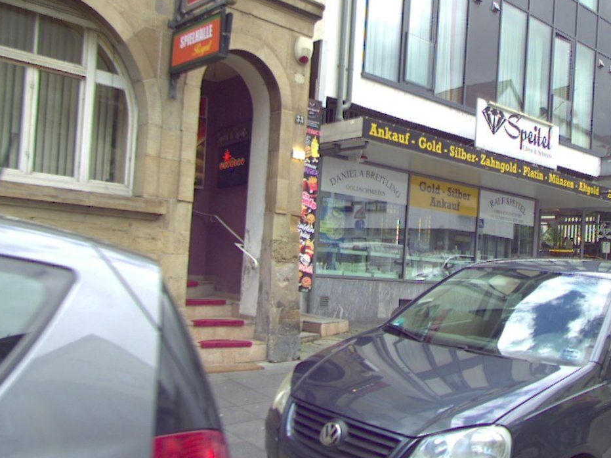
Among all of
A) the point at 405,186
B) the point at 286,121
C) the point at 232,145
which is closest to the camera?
the point at 286,121

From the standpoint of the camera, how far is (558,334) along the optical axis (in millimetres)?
4594

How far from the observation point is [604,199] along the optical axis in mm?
15836

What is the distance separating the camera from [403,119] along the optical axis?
12.6 m

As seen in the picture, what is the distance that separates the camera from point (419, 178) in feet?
44.1

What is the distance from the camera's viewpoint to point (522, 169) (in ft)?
43.5

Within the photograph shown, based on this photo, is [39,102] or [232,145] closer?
[39,102]

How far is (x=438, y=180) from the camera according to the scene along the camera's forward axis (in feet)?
45.3

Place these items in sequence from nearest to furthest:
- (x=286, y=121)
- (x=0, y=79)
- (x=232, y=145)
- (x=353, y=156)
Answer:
(x=0, y=79) < (x=286, y=121) < (x=232, y=145) < (x=353, y=156)

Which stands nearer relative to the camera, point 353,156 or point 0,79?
point 0,79

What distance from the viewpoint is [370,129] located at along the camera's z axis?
1068 cm

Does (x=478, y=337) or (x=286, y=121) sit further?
(x=286, y=121)

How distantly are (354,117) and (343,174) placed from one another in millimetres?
1641

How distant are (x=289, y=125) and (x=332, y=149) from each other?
12.0ft

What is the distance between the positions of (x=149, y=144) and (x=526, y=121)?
945 cm

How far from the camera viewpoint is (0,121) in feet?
21.5

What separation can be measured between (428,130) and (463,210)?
2124 millimetres

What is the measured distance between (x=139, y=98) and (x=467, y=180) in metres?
9.23

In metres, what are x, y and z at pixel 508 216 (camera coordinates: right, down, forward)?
(4.88, -0.29, 15.34)

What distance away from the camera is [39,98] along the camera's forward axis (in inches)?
266

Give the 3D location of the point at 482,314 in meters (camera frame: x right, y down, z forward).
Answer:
(1.34, 0.62, 4.80)

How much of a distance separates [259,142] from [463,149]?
5.33 m

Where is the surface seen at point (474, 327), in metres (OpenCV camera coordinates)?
(1.29, 0.73, 4.88)
